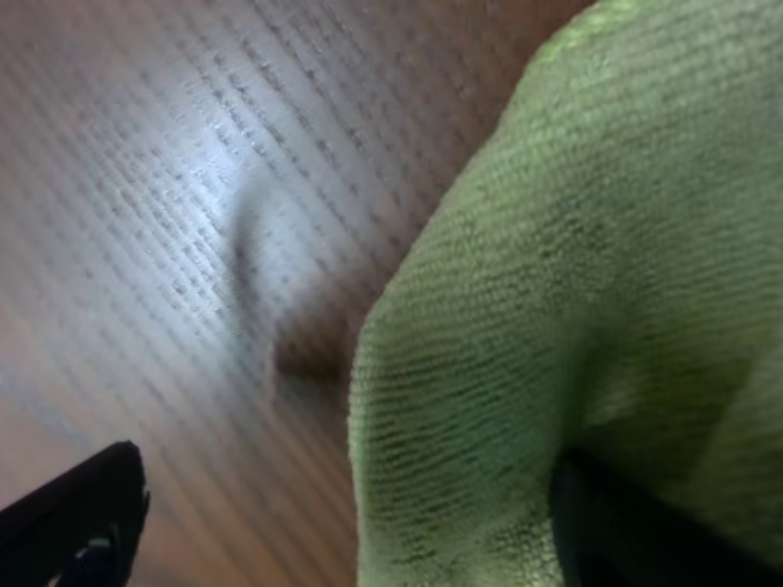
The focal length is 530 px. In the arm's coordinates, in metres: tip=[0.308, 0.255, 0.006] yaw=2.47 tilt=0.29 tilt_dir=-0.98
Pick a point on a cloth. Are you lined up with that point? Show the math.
Cloth: at (620, 312)
Spot straight below the gripper: (348, 468)
Error right in the image ~ 0.042 m
Error up in the image ~ 0.034 m
Image right, in the arm's axes = (cos(yaw), sin(yaw)) = (cos(2.47), sin(2.47)) = (-0.783, 0.622)
Image up, in the arm's axes = (-sin(yaw), cos(yaw)) = (-0.622, -0.783)
Move = error right * image right + error up * image up = 0.042 * (-0.783, 0.622) + 0.034 * (-0.622, -0.783) = (-0.054, 0.000) m
Goal = tip + move = (0.308, 0.255) + (-0.054, 0.000) = (0.254, 0.255) m
Distance to move = sqrt((-0.054)**2 + 0.000**2) = 0.054 m
Lined up (within 0.02 m)? 0.054 >= 0.02, so no
